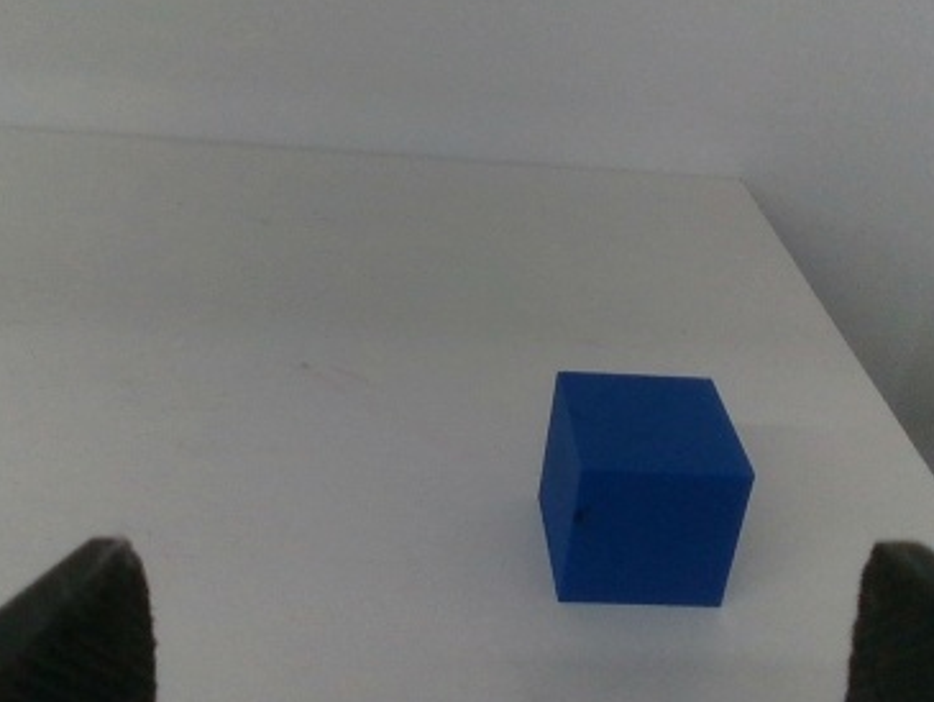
Question: What's the distance from the claw tips to the blue cube at pixel x=643, y=485?
Answer: approximately 21.0 centimetres

